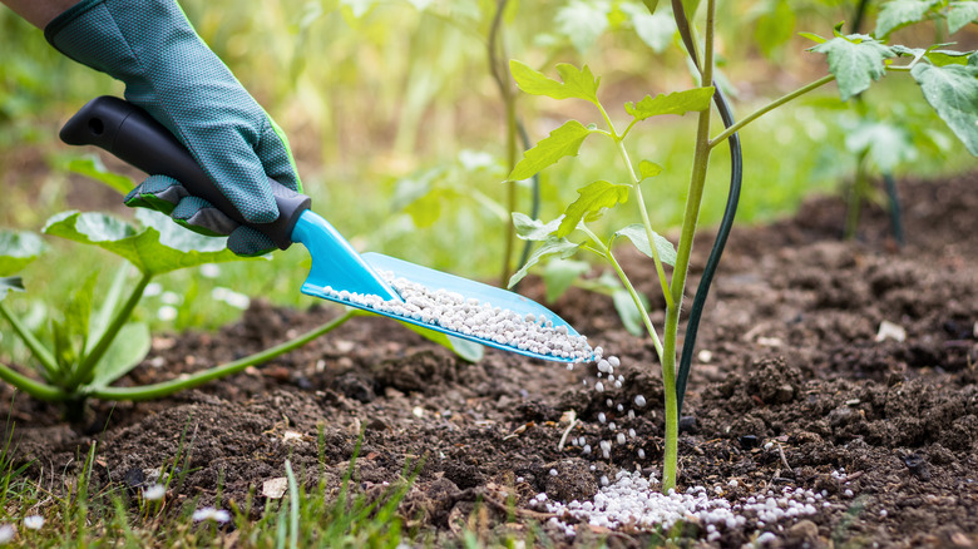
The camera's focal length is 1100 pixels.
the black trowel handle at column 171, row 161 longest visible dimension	14.4 centimetres
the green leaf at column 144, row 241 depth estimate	69.7 centimetres
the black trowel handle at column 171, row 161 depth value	64.6 centimetres
